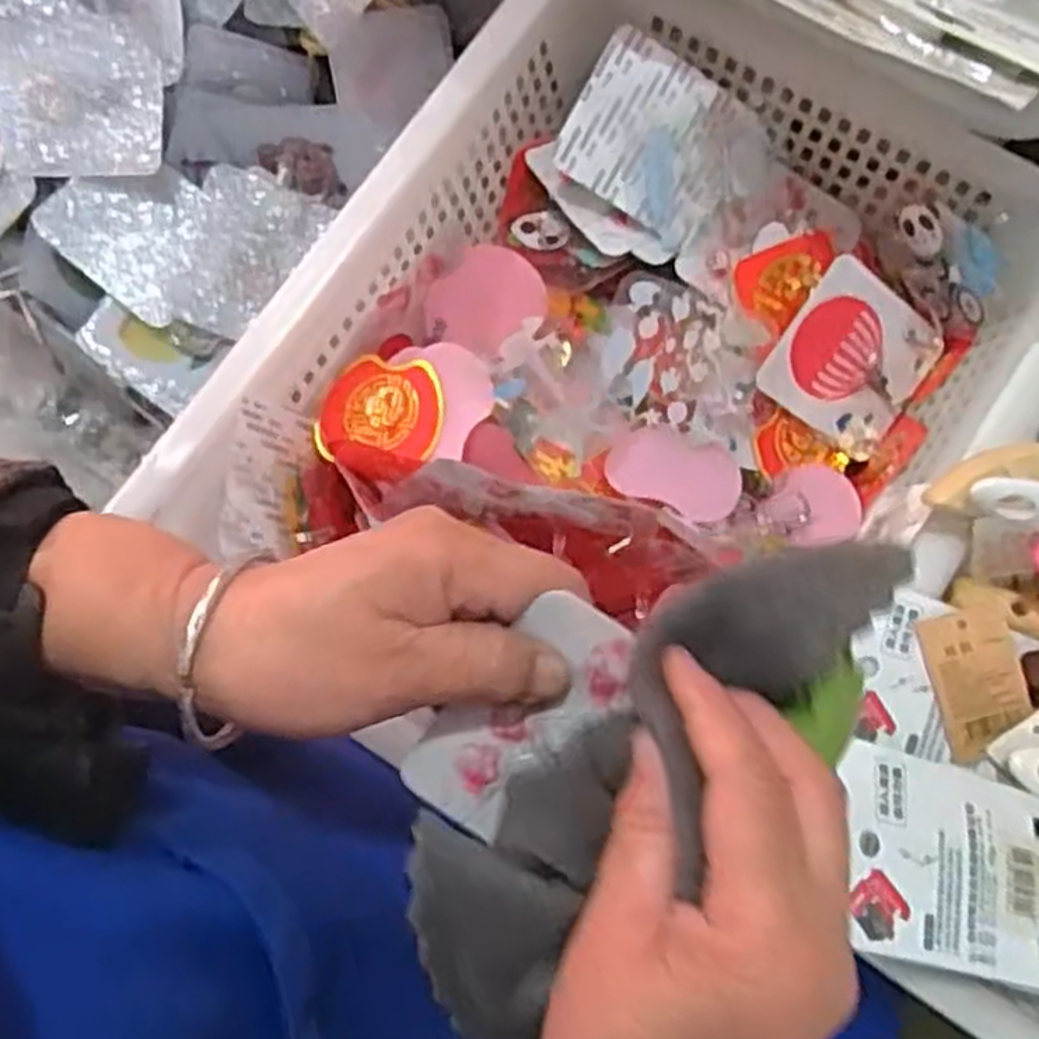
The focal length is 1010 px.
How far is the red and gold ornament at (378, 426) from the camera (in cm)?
47.6
